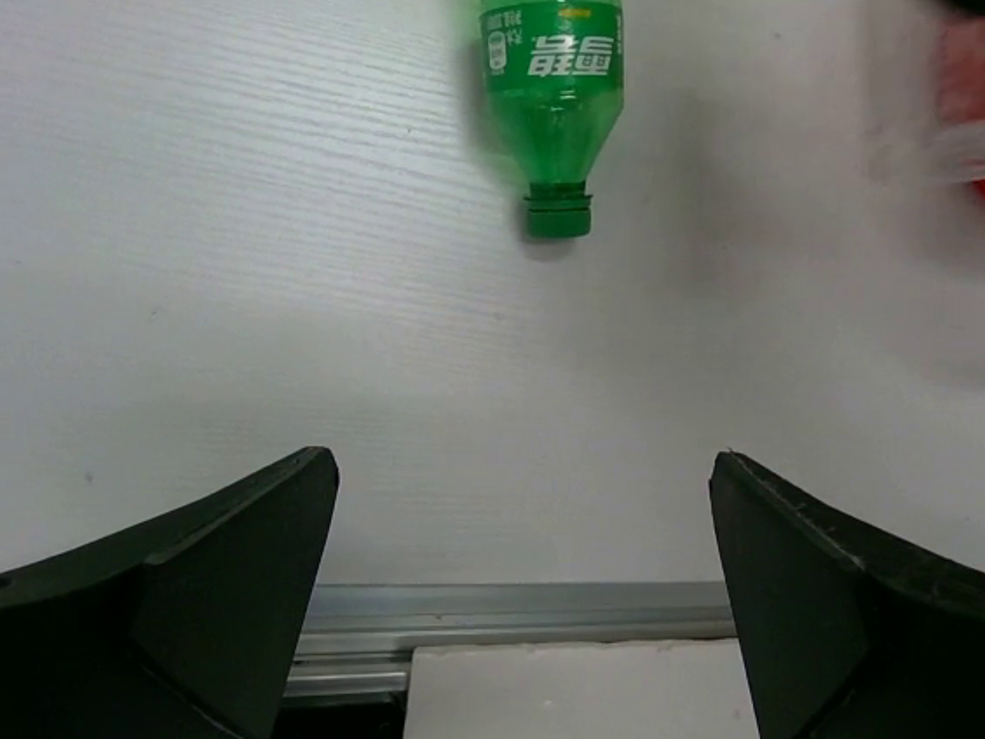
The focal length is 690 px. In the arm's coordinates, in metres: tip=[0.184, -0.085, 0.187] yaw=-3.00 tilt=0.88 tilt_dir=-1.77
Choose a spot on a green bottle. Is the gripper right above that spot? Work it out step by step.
Green bottle: pixel (553, 68)
Where the gripper would land: (390, 397)
Error right in the picture ≈ 0.056 m
Error up in the picture ≈ 0.133 m
Picture right, in the arm's axes = (cos(yaw), sin(yaw)) = (cos(-3.00), sin(-3.00)) = (-0.990, -0.141)
Picture up, in the arm's axes = (-sin(yaw), cos(yaw)) = (0.141, -0.990)
Move = error right × picture right + error up × picture up = 0.056 × (-0.990, -0.141) + 0.133 × (0.141, -0.990) = (-0.037, -0.140) m
Target = tip + move = (0.184, -0.085) + (-0.037, -0.140) = (0.147, -0.225) m
Distance to move = √((-0.037)² + (-0.140)²) = 0.145 m
Lined up (within 0.02 m)? 0.145 ≥ 0.02, so no
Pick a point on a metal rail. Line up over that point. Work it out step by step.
Metal rail: pixel (523, 612)
Where the gripper would land: (390, 397)
Error right in the picture ≈ 0.066 m
Error up in the picture ≈ -0.112 m
Picture right, in the arm's axes = (cos(yaw), sin(yaw)) = (cos(-3.00), sin(-3.00)) = (-0.990, -0.141)
Picture up, in the arm's axes = (-sin(yaw), cos(yaw)) = (0.141, -0.990)
Move = error right × picture right + error up × picture up = 0.066 × (-0.990, -0.141) + (-0.112) × (0.141, -0.990) = (-0.081, 0.102) m
Target = tip + move = (0.184, -0.085) + (-0.081, 0.102) = (0.103, 0.017) m
Distance to move = √((-0.081)² + 0.102²) = 0.130 m
Lined up already (within 0.02 m)? 0.130 ≥ 0.02, so no
